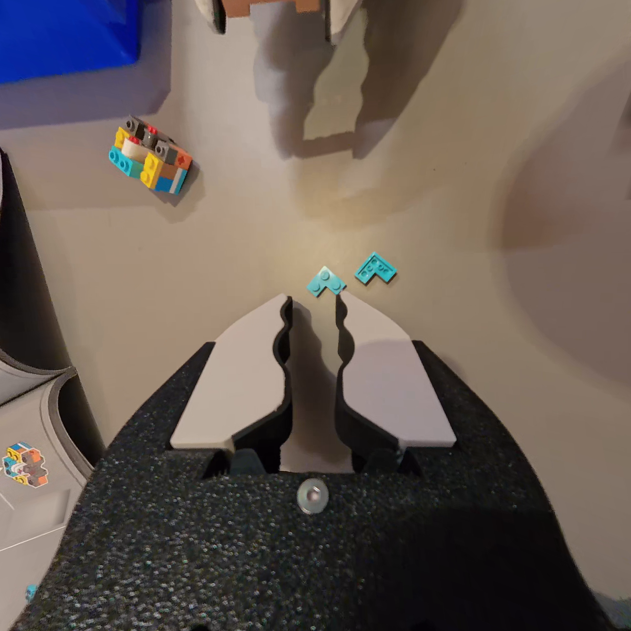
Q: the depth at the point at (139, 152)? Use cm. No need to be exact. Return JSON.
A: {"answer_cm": 14}
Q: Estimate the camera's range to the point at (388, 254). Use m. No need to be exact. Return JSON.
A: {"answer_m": 0.14}
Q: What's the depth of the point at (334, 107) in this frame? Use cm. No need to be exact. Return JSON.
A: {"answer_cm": 15}
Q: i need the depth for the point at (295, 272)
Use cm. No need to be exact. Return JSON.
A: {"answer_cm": 15}
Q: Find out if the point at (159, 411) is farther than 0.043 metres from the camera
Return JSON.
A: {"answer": true}
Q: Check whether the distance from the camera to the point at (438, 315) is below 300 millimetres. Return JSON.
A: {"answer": true}
